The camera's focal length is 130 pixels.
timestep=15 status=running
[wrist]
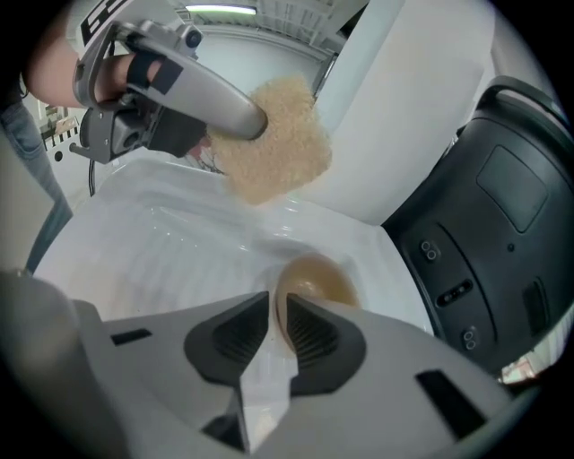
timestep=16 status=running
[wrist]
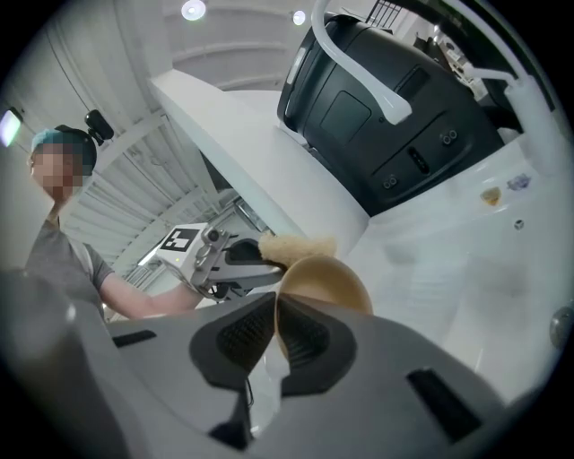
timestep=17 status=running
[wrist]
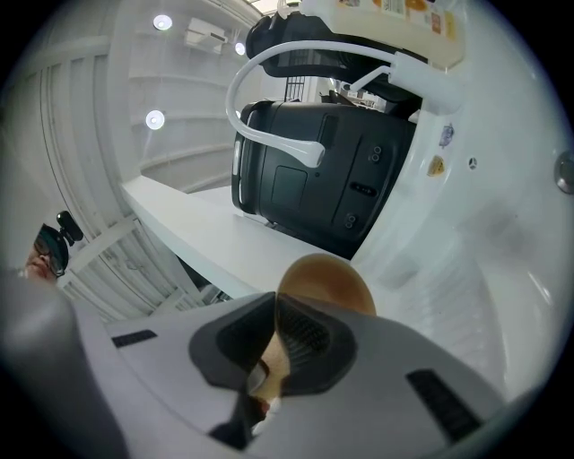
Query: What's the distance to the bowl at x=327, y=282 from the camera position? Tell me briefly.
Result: 14.6 centimeters, roughly.
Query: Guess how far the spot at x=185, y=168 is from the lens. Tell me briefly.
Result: 393.5 centimeters, roughly.
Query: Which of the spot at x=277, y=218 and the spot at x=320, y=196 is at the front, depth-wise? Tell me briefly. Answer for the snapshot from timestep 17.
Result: Going with the spot at x=320, y=196.
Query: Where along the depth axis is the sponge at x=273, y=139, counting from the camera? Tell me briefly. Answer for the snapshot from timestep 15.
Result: Around 8.5 centimeters.
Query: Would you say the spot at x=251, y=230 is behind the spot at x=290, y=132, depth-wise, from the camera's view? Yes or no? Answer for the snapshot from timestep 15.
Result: yes
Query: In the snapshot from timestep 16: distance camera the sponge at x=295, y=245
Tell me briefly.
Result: 12.7 centimeters from the camera.
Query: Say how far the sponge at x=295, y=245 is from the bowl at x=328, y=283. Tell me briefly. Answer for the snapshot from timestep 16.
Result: Looks like 6.2 centimeters.
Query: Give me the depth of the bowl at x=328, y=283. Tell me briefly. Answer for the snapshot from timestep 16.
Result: About 14.1 centimeters from the camera.
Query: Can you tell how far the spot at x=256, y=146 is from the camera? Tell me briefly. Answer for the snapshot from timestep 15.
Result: Maybe 8.8 centimeters.
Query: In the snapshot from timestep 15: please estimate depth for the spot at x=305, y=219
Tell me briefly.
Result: 20.4 centimeters, roughly.
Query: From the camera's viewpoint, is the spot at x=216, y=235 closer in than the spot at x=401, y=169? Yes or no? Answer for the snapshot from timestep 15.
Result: yes
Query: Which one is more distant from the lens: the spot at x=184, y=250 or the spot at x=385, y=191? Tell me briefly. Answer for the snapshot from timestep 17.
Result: The spot at x=184, y=250 is deeper.
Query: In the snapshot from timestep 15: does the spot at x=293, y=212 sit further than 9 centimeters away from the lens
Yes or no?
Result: yes
